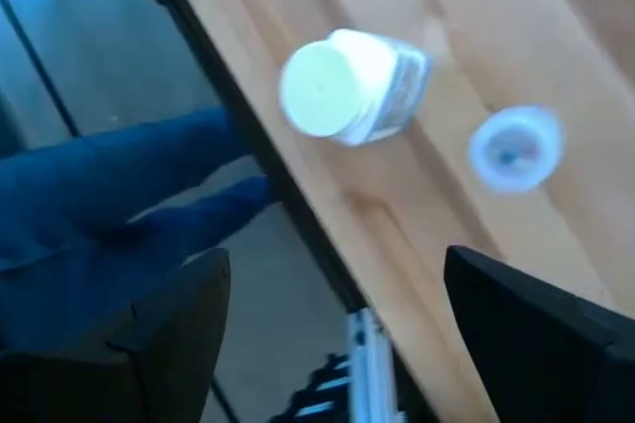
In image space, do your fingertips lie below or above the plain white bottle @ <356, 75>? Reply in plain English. In the picture, the fingertips are below the plain white bottle @ <356, 75>.
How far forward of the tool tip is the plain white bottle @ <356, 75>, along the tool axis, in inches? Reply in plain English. Looking down the gripper's axis, the fingertips are behind the plain white bottle @ <356, 75> by 3.0 in.
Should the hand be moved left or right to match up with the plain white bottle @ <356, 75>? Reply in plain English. From the hand's current position, the plain white bottle @ <356, 75> is to the right.
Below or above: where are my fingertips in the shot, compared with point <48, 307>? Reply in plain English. In the shot, the fingertips are above point <48, 307>.
